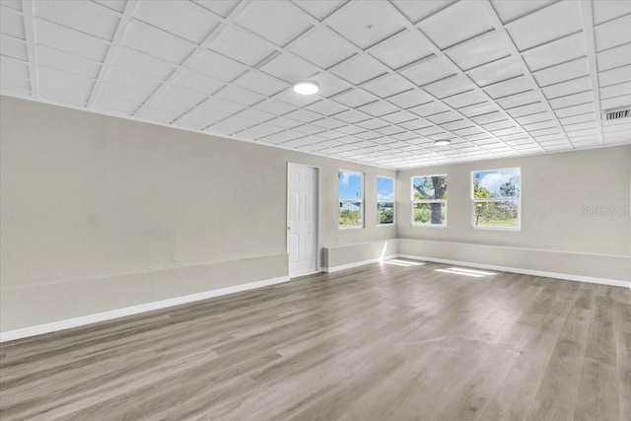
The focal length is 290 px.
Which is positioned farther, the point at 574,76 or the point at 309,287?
the point at 309,287

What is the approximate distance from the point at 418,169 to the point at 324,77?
19.9ft

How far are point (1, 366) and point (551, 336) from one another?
17.2ft

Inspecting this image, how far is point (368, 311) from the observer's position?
3924 millimetres

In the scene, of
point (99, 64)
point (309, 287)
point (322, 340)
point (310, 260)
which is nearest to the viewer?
point (99, 64)

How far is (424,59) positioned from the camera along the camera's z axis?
234cm

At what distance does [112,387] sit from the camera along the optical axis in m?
2.21

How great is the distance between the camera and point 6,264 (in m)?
3.07

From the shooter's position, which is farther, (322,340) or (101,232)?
(101,232)

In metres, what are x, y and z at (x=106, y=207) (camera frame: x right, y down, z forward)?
(-2.61, -0.04, 3.68)

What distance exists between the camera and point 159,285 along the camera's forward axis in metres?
4.04

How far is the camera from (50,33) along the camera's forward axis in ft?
6.59

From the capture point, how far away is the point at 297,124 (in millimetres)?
4098

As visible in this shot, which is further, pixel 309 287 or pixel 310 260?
pixel 310 260

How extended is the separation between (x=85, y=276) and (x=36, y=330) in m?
0.66

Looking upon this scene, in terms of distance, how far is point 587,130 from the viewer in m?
4.37

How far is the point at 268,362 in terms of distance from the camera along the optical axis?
259cm

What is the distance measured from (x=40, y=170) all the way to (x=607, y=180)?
868 cm

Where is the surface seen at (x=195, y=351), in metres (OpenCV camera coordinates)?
(-1.14, 1.34, 2.79)

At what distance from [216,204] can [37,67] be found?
2592 mm

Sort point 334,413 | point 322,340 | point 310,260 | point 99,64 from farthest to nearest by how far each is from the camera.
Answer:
point 310,260 → point 322,340 → point 99,64 → point 334,413

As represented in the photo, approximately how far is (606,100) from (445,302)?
9.97ft

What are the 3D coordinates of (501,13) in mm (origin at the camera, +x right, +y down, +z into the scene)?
(1145, -1215, 1807)
